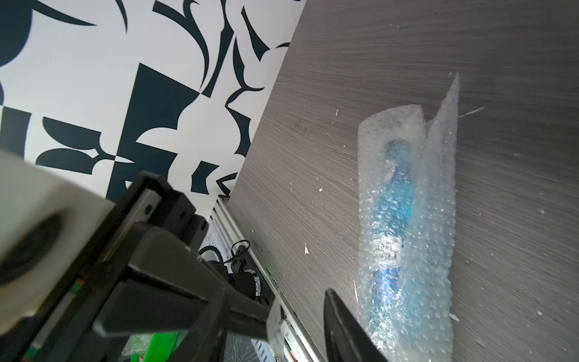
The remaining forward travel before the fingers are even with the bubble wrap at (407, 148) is 0.15 m.
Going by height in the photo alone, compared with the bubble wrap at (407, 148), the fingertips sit lower.
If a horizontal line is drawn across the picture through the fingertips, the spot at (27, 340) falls below it.
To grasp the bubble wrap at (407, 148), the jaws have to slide right.
